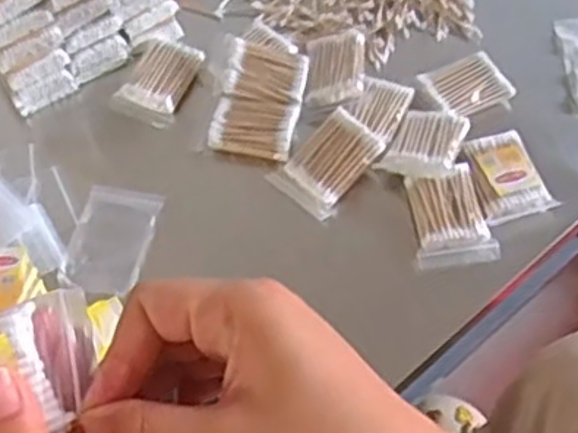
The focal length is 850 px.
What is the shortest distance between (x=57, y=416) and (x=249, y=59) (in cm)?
51.5

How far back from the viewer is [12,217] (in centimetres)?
69.6

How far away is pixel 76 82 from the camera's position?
766 millimetres

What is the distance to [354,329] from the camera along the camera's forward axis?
0.68 metres

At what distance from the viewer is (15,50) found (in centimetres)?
70.6

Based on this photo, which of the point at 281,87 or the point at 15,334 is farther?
the point at 281,87

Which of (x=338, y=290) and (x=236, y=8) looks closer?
(x=338, y=290)

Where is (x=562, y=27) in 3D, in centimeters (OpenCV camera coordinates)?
(25.6, -17.9, 81.9)

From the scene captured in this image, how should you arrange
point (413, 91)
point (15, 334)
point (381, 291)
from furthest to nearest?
point (413, 91) > point (381, 291) > point (15, 334)

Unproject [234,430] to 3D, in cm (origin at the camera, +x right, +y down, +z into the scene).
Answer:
(-1.7, 6.6, 26.6)

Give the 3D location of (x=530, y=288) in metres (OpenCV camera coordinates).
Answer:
(0.249, 0.075, 0.907)

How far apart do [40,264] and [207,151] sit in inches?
6.93

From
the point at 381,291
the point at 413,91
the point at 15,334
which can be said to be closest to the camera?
the point at 15,334

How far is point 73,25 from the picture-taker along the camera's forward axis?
73.4 centimetres

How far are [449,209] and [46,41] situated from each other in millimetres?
367

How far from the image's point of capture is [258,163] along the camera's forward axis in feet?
2.42

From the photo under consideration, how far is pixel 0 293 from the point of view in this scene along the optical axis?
66.1 centimetres

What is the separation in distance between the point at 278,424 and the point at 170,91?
0.54m

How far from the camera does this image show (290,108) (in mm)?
747

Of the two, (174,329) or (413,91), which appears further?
(413,91)

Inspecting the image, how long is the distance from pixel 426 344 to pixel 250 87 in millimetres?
265

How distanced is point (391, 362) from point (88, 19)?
38.9 centimetres

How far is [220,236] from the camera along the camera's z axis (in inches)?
27.77
